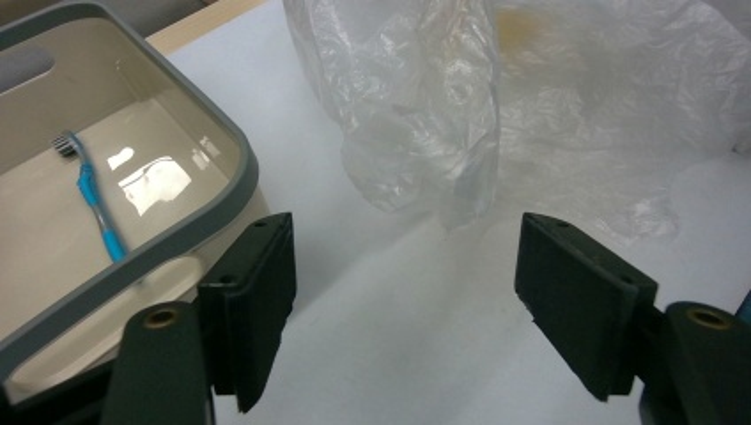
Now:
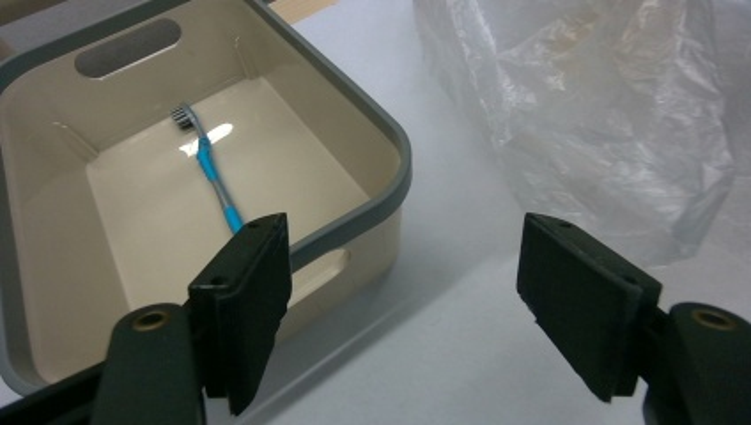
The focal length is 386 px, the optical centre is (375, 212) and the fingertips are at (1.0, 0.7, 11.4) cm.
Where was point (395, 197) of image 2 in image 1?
[238, 195]
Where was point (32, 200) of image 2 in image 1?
out of view
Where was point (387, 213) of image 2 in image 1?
[231, 214]
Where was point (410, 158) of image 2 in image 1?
[250, 155]
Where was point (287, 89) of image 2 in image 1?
[171, 108]
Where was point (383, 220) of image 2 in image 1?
[228, 222]
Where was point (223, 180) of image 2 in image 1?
[103, 205]
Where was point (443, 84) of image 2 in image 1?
[312, 85]
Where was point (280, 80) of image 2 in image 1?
[164, 100]
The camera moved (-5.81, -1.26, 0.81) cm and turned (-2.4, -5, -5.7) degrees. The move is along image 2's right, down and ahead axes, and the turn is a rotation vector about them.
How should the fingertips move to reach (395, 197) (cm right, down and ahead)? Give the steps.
Same point in image 1: (238, 195)
Lens distortion: small
With the camera's turn undone = (238, 195) rotated by (2.4, 5, 5.7) degrees = (278, 168)
Disparity in x = 278 − 395 = -117 px
Pixels from centre = 278 − 375 = -97 px
Depth = (focal length × move right − pixels from centre × move ahead) ÷ disparity = (386 × (-5.81) − (-97) × 0.81) ÷ (-117) = (-2242.66 − (-78.57)) ÷ (-117) = -2164.09 ÷ (-117) = 18.5 cm
Right of the camera = (x − centre x) × depth ÷ focal length = (395 − 375) × 18.5 ÷ 386 = 1.0 cm
Down from the camera = (y − centre y) × depth ÷ focal length = (197 − 212) × 18.5 ÷ 386 = -0.7 cm
From the fingertips = (right, down, depth) − fingertips = (1.0, -0.7, 18.5) − (1.0, 0.7, 11.4) = (0.0, -1.4, 7.1) cm
Between the fingers? no
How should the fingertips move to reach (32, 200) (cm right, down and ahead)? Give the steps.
Same point in image 1: out of view, so can't triangulate
Estimated depth ≈ 22.7 cm
Right of the camera ≈ -20.4 cm
Down from the camera ≈ -0.7 cm
From the fingertips = (right, down, depth) − fingertips = (-20.4, -0.7, 22.7) − (1.0, 0.7, 11.4) = (-21.4, -1.4, 11.3) cm
Between the fingers? no
